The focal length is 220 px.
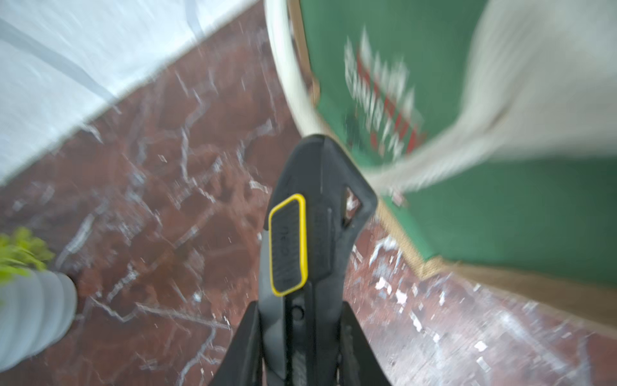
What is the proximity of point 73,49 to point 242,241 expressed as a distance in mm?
387

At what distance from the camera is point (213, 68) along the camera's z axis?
1.181 feet

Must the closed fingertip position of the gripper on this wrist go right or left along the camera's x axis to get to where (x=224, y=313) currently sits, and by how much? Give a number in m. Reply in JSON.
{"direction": "left", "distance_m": 0.103}

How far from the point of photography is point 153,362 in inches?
10.69

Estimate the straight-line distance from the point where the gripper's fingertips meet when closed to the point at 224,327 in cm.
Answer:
22.4

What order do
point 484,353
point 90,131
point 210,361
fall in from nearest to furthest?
1. point 484,353
2. point 210,361
3. point 90,131

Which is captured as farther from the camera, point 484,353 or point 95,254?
point 95,254

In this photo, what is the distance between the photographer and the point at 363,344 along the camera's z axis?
58mm

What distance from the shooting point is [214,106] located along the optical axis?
34.3cm

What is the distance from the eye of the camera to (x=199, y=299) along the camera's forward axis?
278mm

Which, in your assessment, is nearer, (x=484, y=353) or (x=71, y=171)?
(x=484, y=353)

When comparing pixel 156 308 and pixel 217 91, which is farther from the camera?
pixel 217 91

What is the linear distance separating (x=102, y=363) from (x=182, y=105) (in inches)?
14.07

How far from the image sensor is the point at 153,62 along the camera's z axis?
1.303ft

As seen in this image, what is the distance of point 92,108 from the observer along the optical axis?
0.39 m

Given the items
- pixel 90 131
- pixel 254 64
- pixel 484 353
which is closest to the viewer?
pixel 484 353

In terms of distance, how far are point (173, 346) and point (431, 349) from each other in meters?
0.30

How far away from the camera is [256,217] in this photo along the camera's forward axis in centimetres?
28.9

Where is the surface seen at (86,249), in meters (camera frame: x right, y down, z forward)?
(-0.335, 0.082, 0.326)

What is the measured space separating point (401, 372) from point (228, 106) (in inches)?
15.35

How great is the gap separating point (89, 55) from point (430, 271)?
57.2 cm

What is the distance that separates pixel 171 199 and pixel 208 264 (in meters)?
0.11

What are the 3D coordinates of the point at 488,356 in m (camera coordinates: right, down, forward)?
(0.181, 0.154, 0.215)

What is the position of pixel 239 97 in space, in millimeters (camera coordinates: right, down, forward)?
(-106, -137, 338)

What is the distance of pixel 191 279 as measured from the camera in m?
0.29

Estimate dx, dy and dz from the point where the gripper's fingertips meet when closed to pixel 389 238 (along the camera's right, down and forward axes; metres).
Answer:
(0.096, 0.000, 0.157)

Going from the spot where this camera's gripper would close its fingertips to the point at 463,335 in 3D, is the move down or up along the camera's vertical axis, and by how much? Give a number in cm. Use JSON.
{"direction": "down", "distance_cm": 8.8}
